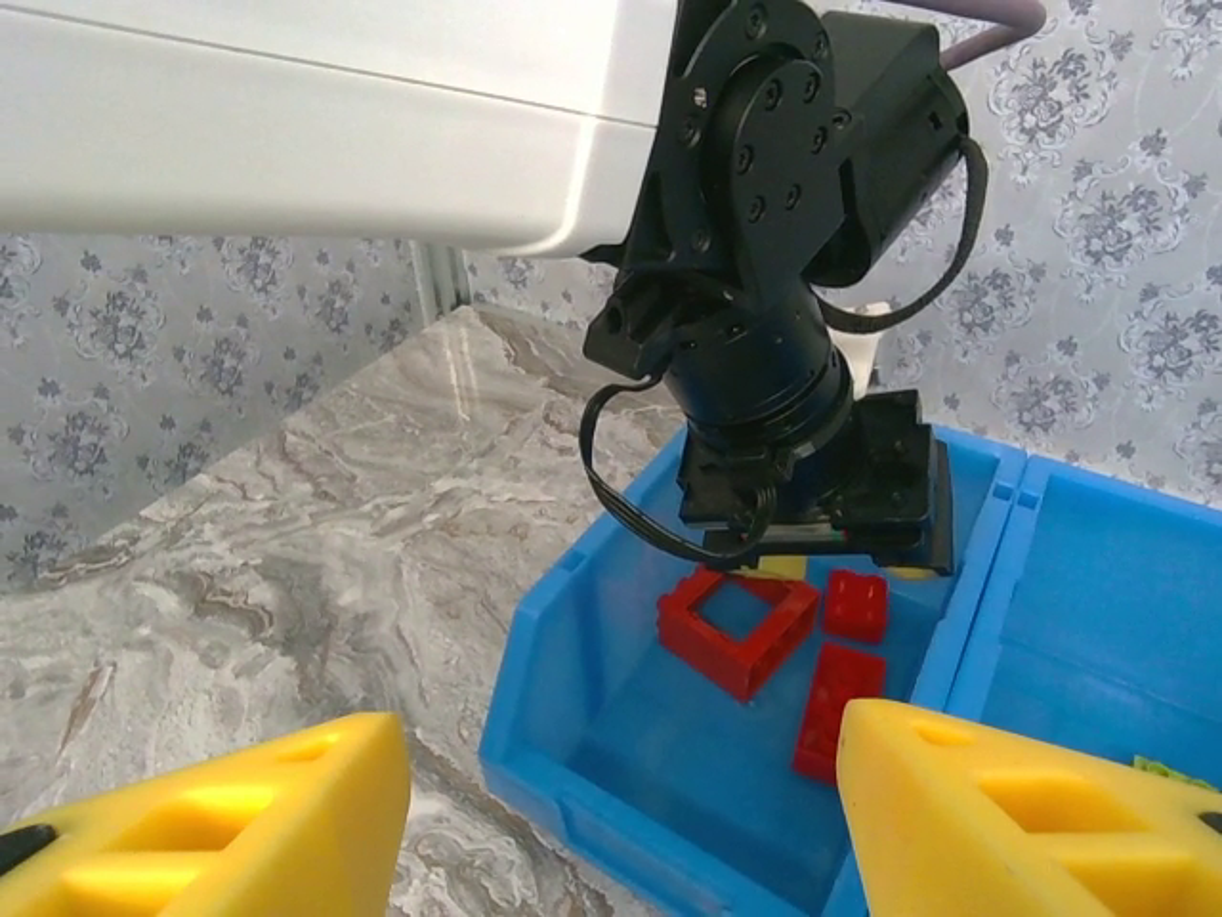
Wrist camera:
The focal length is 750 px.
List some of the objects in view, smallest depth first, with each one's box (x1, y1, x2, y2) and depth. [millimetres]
1. blue plastic bin: [481, 432, 1023, 917]; 340 mm
2. yellow block: [733, 556, 808, 581]; 340 mm
3. red square frame block: [657, 567, 821, 701]; 360 mm
4. red rectangular block: [792, 642, 886, 785]; 363 mm
5. blue plastic bin: [949, 458, 1222, 785]; 363 mm

